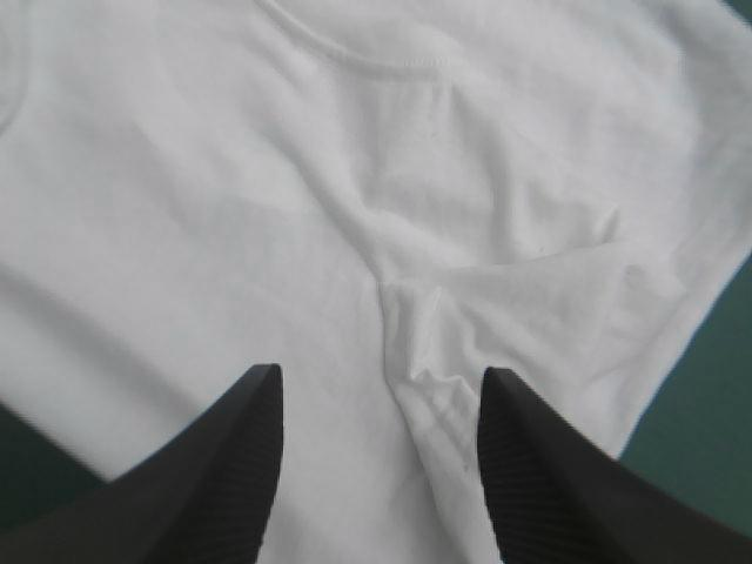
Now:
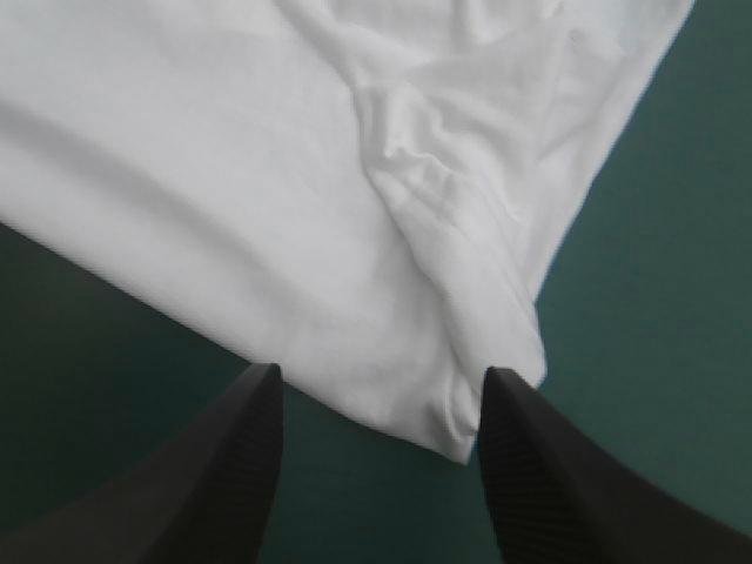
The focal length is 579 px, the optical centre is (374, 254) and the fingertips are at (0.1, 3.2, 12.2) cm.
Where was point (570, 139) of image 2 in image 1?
[616, 371]
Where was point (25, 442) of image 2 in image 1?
out of view
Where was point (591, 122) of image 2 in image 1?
[641, 357]
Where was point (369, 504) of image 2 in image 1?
out of view
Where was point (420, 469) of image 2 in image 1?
out of view
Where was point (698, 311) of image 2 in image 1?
out of view
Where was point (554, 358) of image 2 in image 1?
out of view
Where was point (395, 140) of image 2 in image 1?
[421, 358]
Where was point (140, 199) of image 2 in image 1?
[136, 388]
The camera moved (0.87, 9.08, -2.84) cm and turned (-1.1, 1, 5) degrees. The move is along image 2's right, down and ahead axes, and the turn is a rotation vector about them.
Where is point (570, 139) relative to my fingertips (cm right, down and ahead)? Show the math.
Match in image 1: (616, 371)
Lens distortion: small
Without the rotation = (616, 371) rotated by (1.1, -1, -5) degrees = (612, 338)
Parallax in y = 338 − 139 = 199 px
Pixels from centre = 338 − 254 = 84 px
Depth = (focal length × move down − pixels from centre × move ahead) ÷ parallax = (579 × 9.08 − 84 × (-2.84)) ÷ 199 = (5257.32 − (-238.56)) ÷ 199 = 5495.88 ÷ 199 = 27.6 cm
Right of the camera = (x − centre x) × depth ÷ focal length = (570 − 374) × 27.6 ÷ 579 = 9.3 cm
Down from the camera = (y − centre y) × depth ÷ focal length = (139 − 254) × 27.6 ÷ 579 = -5.5 cm
From the fingertips = (right, down, depth) − fingertips = (9.3, -5.5, 27.6) − (0.1, 3.2, 12.2) = (9.2, -8.7, 15.4) cm
Would closing now pinch that exact spot? no
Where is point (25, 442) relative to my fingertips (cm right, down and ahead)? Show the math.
Match in image 1: out of view, so can't triangulate
Estimated depth ≈ 27.3 cm
Right of the camera ≈ -16.3 cm
Down from the camera ≈ 8.8 cm
From the fingertips = (right, down, depth) − fingertips = (-16.3, 8.8, 27.3) − (0.1, 3.2, 12.2) = (-16.4, 5.6, 15.1) cm
Would closing now pinch that exact spot? no
